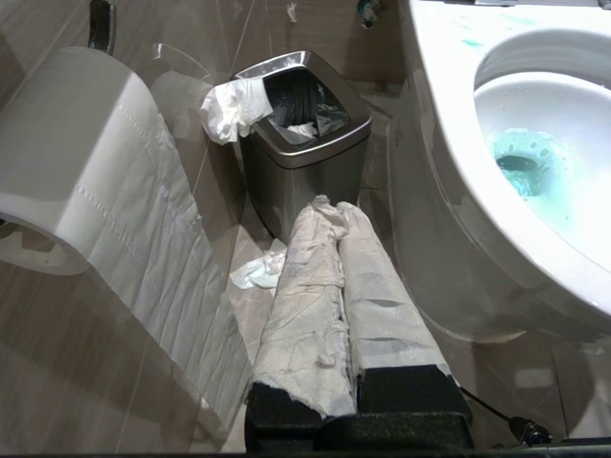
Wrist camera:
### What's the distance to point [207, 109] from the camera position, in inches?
24.2 in

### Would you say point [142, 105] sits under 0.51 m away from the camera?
yes

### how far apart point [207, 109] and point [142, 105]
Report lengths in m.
0.394 m

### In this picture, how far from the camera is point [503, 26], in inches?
22.7 in

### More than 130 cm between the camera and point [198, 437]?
no

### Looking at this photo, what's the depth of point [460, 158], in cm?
46.1 cm

